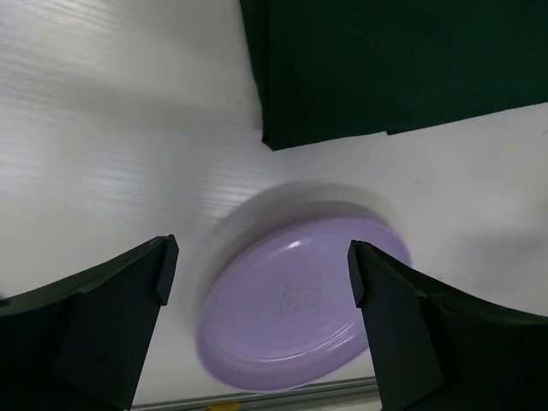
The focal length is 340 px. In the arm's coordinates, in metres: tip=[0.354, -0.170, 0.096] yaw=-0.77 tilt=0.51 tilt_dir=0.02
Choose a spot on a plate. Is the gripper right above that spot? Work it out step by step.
Plate: at (280, 325)
Where the gripper would land: (217, 172)
Offset right in the image ≈ 0.047 m
Offset up in the image ≈ -0.162 m
Image right, in the arm's axes = (cos(yaw), sin(yaw)) = (cos(-0.77), sin(-0.77)) = (0.718, -0.696)
Image up, in the arm's axes = (-sin(yaw), cos(yaw)) = (0.696, 0.718)
Move = offset right * image right + offset up * image up = 0.047 * (0.718, -0.696) + (-0.162) * (0.696, 0.718) = (-0.079, -0.149) m
New position = tip + move = (0.354, -0.170) + (-0.079, -0.149) = (0.275, -0.319) m
Length of the move = sqrt((-0.079)^2 + (-0.149)^2) = 0.169 m
Lined up (within 0.02 m)? 0.169 >= 0.02, so no
